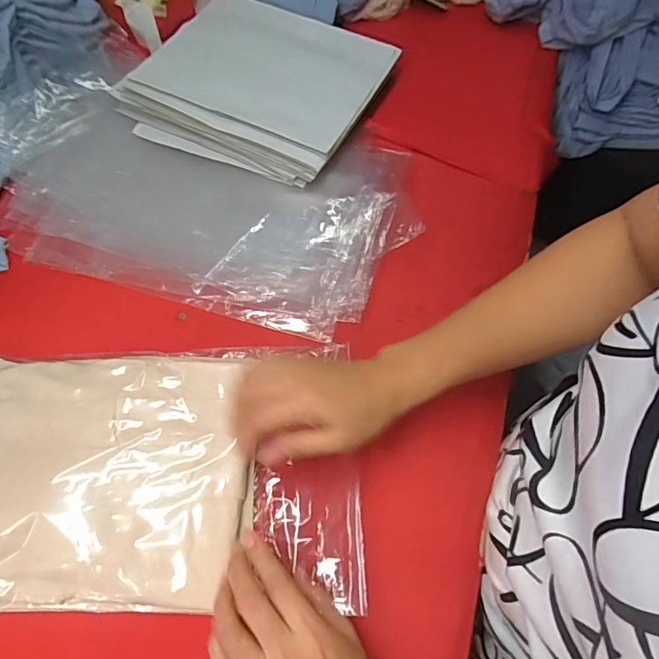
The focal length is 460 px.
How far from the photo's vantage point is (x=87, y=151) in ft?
1.704

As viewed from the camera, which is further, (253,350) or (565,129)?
(565,129)

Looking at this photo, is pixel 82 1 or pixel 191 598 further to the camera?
pixel 82 1

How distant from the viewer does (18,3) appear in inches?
20.74

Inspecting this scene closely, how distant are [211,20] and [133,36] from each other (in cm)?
10.9

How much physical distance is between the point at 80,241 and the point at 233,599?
1.245 feet

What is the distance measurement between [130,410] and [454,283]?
13.00 inches

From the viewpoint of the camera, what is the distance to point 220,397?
0.389 m

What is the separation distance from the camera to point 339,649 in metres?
0.280

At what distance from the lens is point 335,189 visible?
51.5cm

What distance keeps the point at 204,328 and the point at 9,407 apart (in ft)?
0.597

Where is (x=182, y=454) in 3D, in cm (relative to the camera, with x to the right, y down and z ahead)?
(-12.1, 10.4, 36.1)

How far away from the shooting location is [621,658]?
180 millimetres

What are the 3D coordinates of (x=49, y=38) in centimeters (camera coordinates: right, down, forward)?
(-33.9, -34.7, 55.9)

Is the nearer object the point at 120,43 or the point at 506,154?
the point at 506,154

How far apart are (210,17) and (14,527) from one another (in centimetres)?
64.2

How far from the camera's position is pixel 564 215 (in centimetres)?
78.1

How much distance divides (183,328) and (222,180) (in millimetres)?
183

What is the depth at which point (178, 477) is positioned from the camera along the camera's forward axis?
0.351 m

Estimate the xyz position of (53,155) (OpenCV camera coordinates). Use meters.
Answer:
(-0.309, -0.192, 0.507)

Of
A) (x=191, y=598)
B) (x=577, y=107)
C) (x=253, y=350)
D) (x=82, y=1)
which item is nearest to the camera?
(x=191, y=598)

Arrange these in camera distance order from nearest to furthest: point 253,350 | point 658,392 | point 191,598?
point 658,392, point 191,598, point 253,350

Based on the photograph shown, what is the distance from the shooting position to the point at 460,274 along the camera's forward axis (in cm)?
47.9
